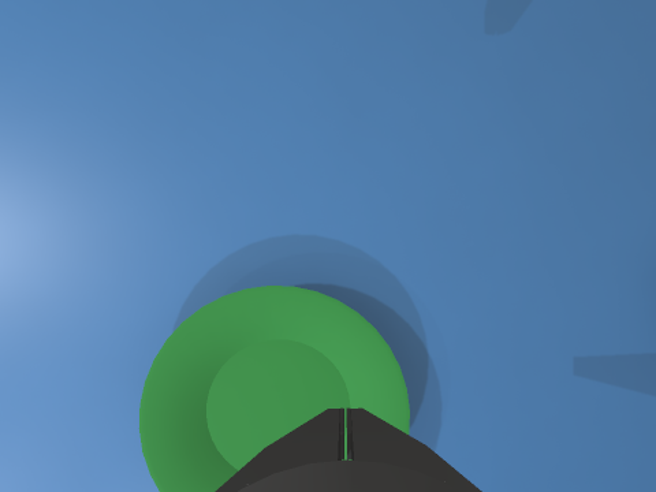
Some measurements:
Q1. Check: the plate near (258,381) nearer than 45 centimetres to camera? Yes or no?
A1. yes

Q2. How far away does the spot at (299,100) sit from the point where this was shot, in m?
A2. 0.247 metres

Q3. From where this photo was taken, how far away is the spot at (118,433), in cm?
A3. 25.0 centimetres

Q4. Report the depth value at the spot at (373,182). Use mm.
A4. 248 millimetres

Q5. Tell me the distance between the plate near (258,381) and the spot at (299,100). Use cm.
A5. 17.2 centimetres

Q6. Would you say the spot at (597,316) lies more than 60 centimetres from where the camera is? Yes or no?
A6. no

